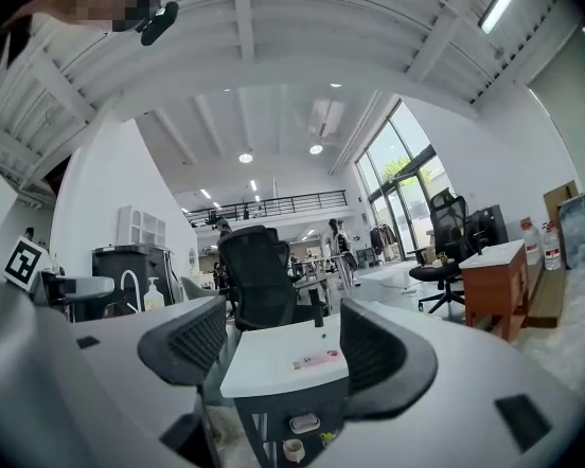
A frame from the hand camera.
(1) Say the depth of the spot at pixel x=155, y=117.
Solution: Somewhere near 11.4 feet.
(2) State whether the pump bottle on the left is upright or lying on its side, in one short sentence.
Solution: The pump bottle is upright.
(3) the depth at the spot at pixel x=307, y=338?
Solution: 1.9 feet or so.
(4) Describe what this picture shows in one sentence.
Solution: A wide-angle view from a gripper shows a bright, high-ceilinged workspace with black office chairs, a white surface holding a small pink and white item, tall windows and a railed upper level.
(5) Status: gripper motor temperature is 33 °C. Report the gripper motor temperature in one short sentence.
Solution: The gripper motor temperature is 33 °C.
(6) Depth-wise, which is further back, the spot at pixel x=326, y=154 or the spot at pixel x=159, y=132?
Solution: The spot at pixel x=326, y=154, it's more distant.
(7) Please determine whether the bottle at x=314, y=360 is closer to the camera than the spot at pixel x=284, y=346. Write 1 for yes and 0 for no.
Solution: 1
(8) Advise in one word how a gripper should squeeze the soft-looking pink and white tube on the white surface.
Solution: Gently
